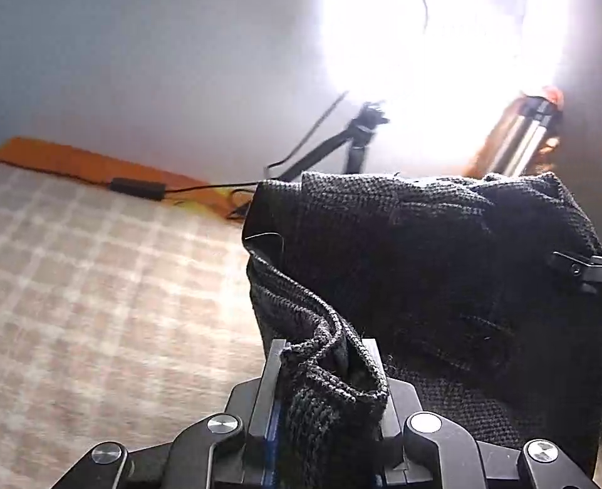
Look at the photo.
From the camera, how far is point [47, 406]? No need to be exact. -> 20 cm
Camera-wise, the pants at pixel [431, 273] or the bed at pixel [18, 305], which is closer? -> The pants
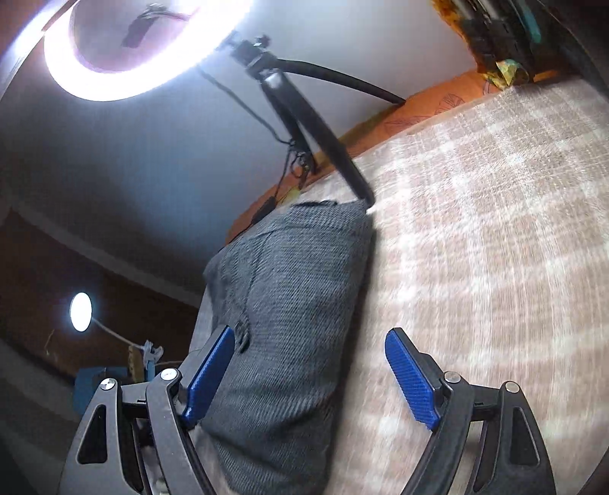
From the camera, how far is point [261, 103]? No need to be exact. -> 26 cm
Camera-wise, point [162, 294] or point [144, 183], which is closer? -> Point [144, 183]
